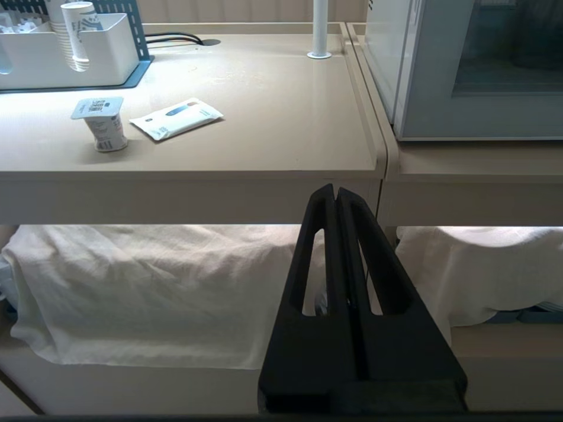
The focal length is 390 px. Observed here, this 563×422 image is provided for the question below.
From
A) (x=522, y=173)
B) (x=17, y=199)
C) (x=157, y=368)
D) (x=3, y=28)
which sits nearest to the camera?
(x=522, y=173)

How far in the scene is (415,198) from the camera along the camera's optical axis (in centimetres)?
53.2

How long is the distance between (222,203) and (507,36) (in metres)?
0.569

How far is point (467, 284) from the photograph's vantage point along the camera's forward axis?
0.783m

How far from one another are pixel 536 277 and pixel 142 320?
84.5 centimetres

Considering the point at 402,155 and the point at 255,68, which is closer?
the point at 402,155

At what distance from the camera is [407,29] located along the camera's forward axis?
489 mm

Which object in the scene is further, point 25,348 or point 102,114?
point 25,348

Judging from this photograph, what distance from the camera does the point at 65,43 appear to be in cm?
71.6

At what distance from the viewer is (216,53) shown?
3.008 ft

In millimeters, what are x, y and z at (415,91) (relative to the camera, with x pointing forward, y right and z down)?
(507, 179, -159)

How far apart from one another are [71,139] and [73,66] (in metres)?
0.223

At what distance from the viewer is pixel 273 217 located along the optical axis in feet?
1.851

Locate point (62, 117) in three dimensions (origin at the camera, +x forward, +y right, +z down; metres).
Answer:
(0.661, -0.362, -0.155)

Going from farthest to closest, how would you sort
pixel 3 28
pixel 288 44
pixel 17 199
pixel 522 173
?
1. pixel 288 44
2. pixel 3 28
3. pixel 17 199
4. pixel 522 173

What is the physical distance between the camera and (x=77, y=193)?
0.551 m

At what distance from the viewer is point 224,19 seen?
1.043 meters

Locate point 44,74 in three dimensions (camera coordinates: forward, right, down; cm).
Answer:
(74.0, -43.7, -25.3)

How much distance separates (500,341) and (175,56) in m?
0.984

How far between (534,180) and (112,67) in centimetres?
72.9

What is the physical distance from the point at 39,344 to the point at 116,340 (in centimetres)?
16.6

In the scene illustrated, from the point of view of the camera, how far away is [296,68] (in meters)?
0.815

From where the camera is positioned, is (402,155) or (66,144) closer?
(402,155)
